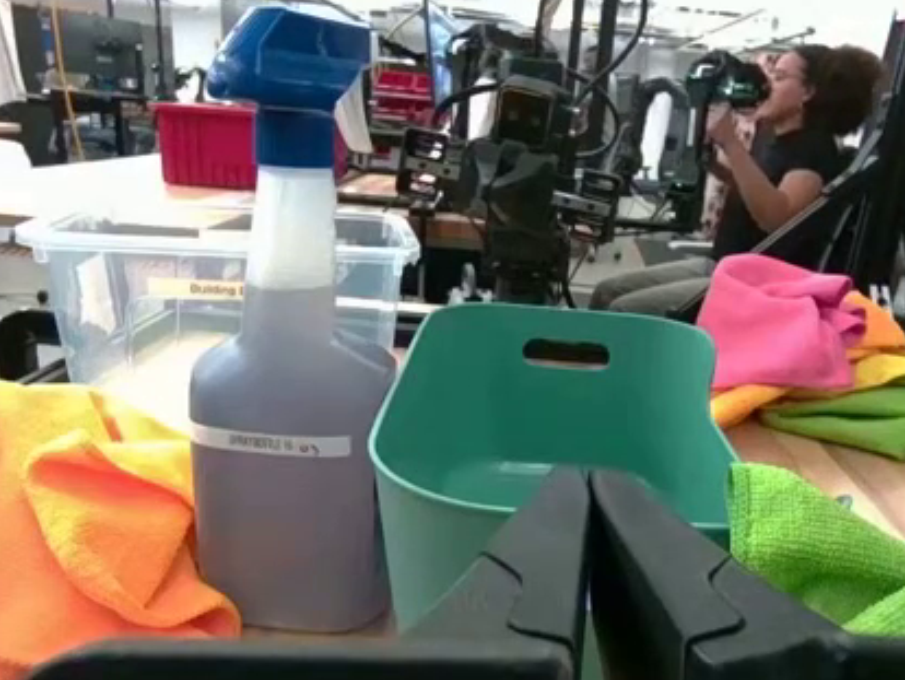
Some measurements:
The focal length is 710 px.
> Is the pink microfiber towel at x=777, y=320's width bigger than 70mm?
Yes.
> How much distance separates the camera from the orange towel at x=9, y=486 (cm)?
Somewhere near 32.0cm.
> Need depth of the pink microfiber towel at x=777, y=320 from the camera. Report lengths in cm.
65.2cm from the camera.
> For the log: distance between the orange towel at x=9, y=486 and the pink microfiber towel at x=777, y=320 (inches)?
22.9in or so.
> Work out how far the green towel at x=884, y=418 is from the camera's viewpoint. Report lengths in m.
About 0.624m.
